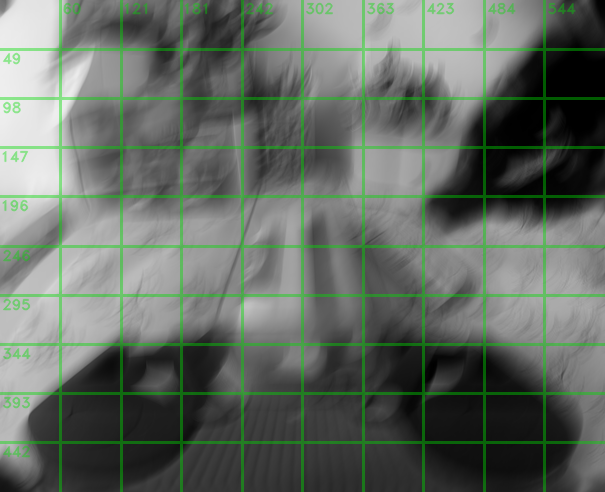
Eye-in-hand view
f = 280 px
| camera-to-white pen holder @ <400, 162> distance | 10.9 inches |
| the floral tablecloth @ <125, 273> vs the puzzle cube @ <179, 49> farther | the puzzle cube |
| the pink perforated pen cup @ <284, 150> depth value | 14.0 inches |
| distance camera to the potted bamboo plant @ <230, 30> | 10.4 inches |
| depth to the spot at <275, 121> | 12.9 inches |
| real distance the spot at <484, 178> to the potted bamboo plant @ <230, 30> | 13.4 inches |
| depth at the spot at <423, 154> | 10.2 inches |
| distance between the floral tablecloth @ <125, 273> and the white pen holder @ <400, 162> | 11.3 inches |
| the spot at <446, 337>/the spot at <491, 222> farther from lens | the spot at <491, 222> |
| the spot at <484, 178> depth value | 4.4 inches |
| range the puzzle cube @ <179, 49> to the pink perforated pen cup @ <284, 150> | 8.1 inches |
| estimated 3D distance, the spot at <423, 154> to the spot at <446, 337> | 7.7 inches |
